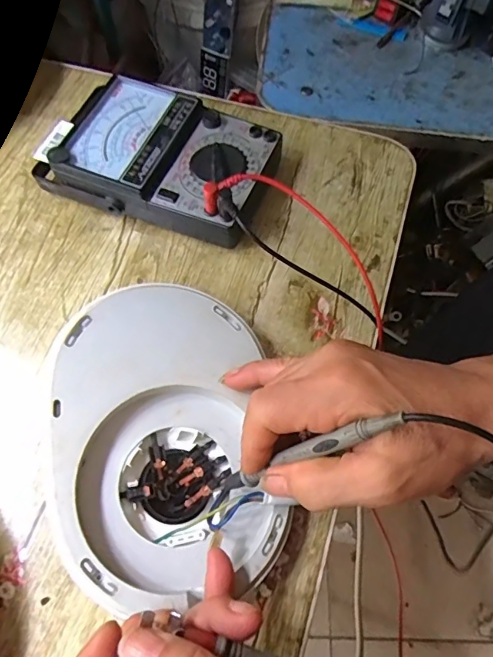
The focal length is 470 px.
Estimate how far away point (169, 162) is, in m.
0.383
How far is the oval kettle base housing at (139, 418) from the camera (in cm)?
30.1
